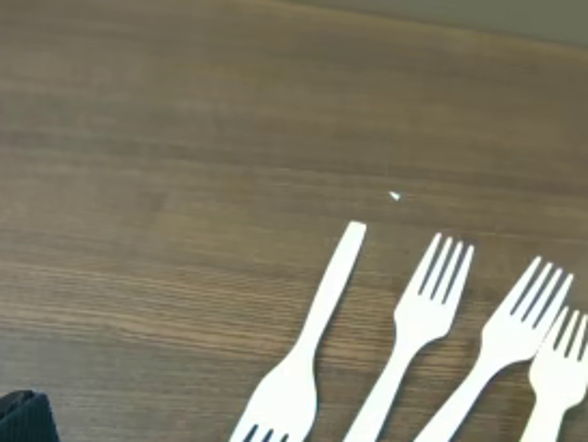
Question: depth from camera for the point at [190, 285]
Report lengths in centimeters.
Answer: around 34.1cm

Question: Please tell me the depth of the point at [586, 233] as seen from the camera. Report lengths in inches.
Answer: around 15.4in

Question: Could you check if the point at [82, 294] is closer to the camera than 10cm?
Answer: no

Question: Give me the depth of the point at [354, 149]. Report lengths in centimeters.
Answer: around 43.9cm

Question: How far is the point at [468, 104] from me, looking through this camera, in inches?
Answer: around 19.5in

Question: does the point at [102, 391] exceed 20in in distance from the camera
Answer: no

